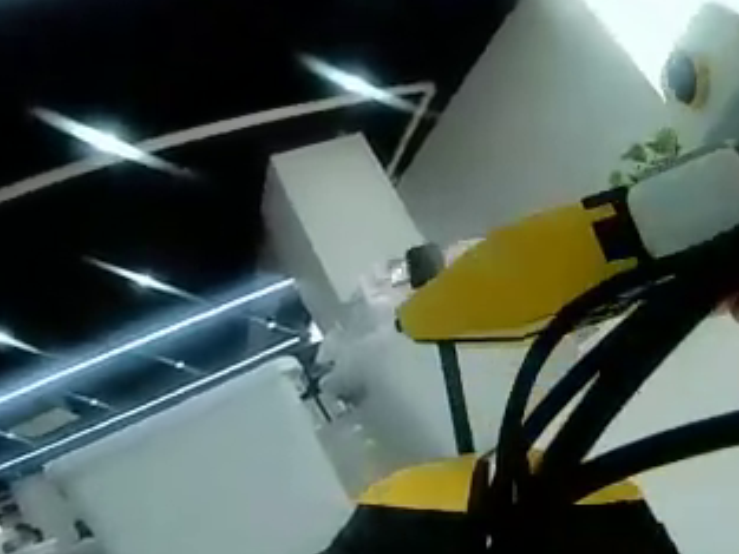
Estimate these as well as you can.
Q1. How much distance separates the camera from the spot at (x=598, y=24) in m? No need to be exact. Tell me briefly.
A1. 2.3 m.

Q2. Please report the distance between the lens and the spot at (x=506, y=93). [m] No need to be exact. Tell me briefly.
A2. 3.1 m from the camera.

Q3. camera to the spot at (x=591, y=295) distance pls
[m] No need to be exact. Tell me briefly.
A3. Looks like 0.1 m.

